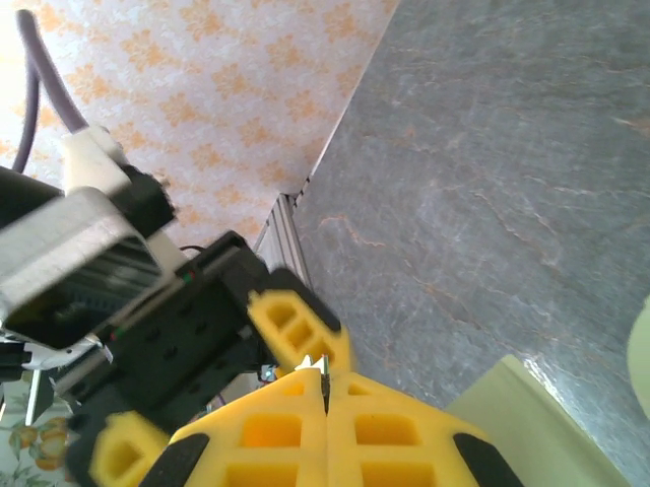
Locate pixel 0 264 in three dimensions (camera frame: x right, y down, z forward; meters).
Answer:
(-0.088, 0.006, 0.105)

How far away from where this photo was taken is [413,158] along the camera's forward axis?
1.435ft

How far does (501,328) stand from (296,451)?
29.0 cm

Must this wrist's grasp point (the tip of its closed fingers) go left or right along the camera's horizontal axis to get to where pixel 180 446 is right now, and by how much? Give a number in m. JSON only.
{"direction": "left", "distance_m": 0.023}

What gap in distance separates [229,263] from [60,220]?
75 millimetres

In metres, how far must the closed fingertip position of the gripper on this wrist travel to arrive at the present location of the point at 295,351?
0.06

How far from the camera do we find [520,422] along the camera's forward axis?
0.928 ft

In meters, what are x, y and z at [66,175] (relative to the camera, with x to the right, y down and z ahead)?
(-0.081, -0.020, 0.121)

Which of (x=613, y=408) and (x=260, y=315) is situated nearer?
(x=260, y=315)

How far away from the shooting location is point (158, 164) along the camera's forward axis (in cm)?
67.6

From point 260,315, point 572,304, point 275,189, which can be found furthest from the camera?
point 275,189

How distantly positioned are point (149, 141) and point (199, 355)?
0.56 meters

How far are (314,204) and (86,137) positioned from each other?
0.52 m

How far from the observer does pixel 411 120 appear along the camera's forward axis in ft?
1.48

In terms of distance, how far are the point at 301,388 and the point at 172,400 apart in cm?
12.8

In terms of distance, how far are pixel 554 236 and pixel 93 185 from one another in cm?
28.6

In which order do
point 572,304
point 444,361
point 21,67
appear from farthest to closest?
point 21,67 > point 444,361 > point 572,304

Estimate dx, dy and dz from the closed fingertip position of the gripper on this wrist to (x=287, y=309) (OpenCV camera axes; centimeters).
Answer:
(-1.8, -0.6, 7.4)

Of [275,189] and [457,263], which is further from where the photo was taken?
[275,189]

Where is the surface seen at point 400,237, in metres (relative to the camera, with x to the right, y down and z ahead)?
(0.078, -0.003, 0.436)

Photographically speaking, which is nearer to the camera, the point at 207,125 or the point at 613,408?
the point at 613,408

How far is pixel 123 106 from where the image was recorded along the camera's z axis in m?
0.59

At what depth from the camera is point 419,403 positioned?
2.87 inches

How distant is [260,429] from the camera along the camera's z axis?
7.0cm

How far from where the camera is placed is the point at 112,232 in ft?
0.37

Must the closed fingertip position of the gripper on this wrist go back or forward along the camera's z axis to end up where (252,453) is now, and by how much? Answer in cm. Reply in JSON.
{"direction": "back", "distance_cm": 3.5}

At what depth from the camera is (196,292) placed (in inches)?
6.64
